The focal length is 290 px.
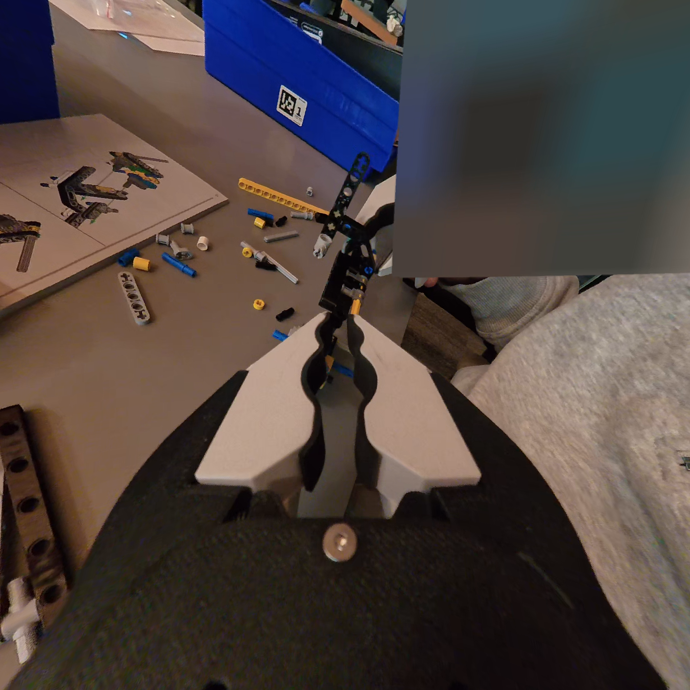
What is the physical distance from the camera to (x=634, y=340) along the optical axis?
17.7cm

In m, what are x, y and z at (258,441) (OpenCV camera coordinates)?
(-0.022, 0.024, 0.072)

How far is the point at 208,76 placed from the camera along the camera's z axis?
39.4 cm

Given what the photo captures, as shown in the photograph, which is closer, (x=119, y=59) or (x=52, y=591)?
(x=52, y=591)

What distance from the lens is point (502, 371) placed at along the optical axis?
0.767ft

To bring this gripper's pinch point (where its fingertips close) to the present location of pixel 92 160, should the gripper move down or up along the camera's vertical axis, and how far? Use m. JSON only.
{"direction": "up", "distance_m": 0.124}

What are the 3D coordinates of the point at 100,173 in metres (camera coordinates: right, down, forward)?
(-0.180, -0.126, 0.213)

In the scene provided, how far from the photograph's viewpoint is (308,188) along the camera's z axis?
0.338 metres

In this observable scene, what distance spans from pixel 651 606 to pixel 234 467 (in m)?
0.175

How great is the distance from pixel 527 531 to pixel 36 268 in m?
0.238

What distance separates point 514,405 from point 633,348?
0.245 feet

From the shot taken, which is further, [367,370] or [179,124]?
[179,124]

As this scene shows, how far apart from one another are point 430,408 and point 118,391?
15.2 cm

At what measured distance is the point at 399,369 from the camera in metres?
0.098

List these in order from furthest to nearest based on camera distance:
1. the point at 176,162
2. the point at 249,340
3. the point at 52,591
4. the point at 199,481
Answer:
the point at 176,162 → the point at 249,340 → the point at 52,591 → the point at 199,481

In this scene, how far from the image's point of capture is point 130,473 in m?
0.130

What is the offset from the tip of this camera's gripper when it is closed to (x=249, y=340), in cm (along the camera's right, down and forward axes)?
(-6.4, 1.2, 4.3)

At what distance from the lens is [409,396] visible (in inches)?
3.39

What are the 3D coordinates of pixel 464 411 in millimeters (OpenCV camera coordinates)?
(34, 19, 81)

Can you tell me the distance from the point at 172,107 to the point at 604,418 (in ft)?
1.545

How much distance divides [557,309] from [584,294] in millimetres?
19

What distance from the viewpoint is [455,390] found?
89 mm

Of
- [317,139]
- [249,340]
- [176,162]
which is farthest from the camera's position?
[317,139]

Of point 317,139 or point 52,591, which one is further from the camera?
point 317,139

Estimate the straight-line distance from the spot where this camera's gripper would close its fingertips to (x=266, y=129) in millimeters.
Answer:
372

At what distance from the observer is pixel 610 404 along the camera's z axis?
6.61 inches

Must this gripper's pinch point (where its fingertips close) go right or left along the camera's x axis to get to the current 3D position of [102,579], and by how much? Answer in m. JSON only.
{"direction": "left", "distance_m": 0.041}
